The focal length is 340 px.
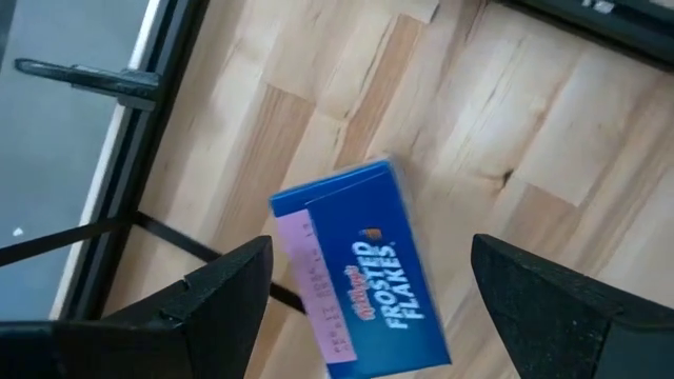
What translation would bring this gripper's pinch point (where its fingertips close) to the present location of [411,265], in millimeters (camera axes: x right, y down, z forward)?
(11, 6, 2)

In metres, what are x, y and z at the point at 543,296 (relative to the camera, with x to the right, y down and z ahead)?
(0.043, 0.023, 0.073)

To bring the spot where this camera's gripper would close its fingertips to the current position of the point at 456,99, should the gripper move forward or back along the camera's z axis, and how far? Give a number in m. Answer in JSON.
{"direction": "forward", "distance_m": 0.107}

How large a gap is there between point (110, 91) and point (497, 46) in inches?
9.78

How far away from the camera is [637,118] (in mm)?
201

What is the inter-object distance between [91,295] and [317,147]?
216 millimetres

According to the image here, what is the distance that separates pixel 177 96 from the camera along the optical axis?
0.814 ft

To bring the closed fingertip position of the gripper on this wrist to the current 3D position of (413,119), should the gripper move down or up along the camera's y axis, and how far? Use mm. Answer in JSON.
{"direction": "up", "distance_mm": 65}

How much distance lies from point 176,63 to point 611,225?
30.5cm

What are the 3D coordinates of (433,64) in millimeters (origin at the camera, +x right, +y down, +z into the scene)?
(57, -80, 216)

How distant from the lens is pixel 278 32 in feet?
0.755

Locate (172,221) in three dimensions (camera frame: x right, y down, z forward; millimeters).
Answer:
(-133, 24, 263)

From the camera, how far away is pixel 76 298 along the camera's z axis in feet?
0.878

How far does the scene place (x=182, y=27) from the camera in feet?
0.746

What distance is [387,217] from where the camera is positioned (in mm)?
110

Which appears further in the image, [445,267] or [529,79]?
[445,267]

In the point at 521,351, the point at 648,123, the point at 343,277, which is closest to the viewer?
the point at 521,351

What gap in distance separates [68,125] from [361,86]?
0.233m

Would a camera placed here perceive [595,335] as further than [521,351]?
No

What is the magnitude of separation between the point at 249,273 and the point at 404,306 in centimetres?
5.4

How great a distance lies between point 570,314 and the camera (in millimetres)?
66

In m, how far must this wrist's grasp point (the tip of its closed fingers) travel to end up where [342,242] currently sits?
0.012

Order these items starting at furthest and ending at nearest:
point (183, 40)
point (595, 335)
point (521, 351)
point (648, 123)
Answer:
point (183, 40) → point (648, 123) → point (521, 351) → point (595, 335)

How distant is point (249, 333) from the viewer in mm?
86

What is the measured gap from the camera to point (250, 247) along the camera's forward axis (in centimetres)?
9.4

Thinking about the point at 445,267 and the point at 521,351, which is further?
the point at 445,267

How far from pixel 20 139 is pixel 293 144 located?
235 millimetres
